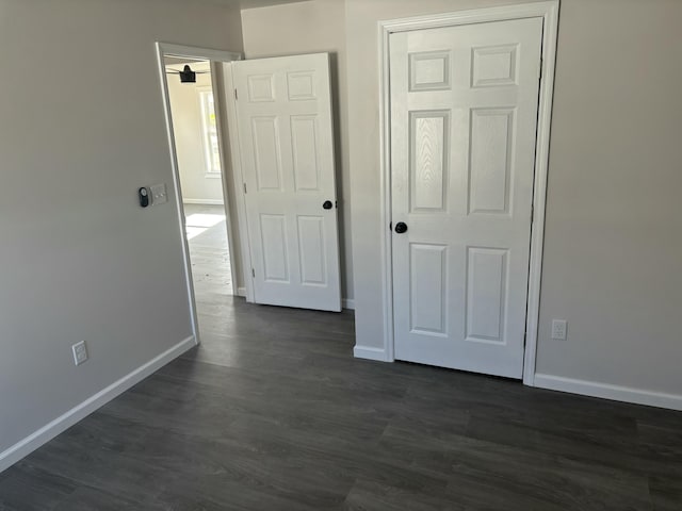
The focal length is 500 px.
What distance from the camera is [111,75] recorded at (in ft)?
9.36

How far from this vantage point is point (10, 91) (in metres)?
2.34

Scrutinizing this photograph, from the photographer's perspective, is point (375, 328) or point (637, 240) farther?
point (375, 328)

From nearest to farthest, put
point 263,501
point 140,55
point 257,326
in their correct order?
point 263,501 → point 140,55 → point 257,326

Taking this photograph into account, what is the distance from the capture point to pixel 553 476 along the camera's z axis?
2.22m

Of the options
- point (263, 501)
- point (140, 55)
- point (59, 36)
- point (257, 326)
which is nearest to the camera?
point (263, 501)

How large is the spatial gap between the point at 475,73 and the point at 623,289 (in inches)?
54.6

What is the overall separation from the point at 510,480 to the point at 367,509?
0.66m

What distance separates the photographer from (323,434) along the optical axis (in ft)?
8.46

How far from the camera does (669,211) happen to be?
8.09 ft

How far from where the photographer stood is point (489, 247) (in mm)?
2873

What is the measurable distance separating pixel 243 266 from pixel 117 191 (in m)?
1.71

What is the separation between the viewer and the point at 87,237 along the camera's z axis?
9.09ft

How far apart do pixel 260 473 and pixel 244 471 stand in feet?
0.26

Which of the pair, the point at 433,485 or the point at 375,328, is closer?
the point at 433,485

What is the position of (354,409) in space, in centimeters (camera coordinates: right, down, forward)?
(8, 87, 280)

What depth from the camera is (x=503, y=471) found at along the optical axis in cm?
227

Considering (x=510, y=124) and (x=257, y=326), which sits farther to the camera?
(x=257, y=326)

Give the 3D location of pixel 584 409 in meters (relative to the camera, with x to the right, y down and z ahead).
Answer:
(1.33, 0.84, 2.71)

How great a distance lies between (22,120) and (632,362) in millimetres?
3380

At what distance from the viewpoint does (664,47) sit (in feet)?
7.58

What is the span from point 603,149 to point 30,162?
2857mm

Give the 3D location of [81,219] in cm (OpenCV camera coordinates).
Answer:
(-142, -20, 272)
